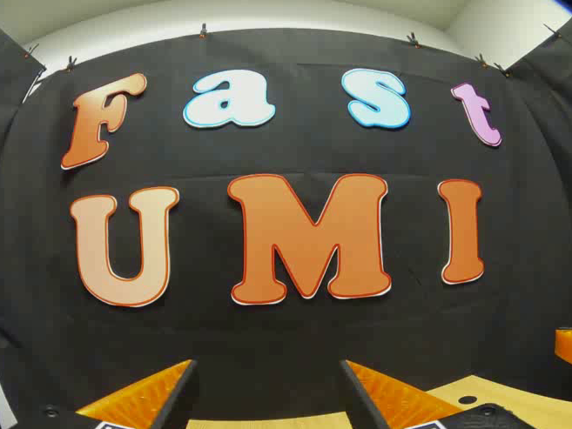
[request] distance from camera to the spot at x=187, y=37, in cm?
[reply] I'd say 74.2 centimetres.
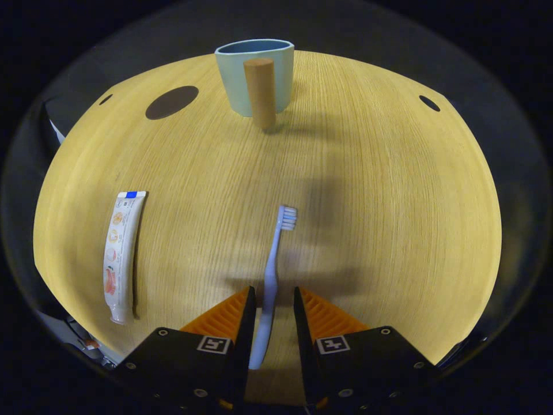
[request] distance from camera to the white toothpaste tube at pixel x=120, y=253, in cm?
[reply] I'd say 12.7 centimetres.
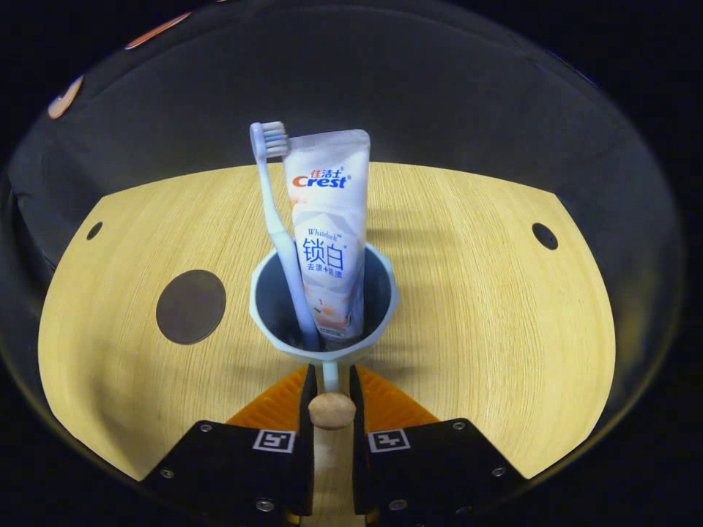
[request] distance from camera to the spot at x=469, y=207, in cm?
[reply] I'd say 29.0 centimetres.
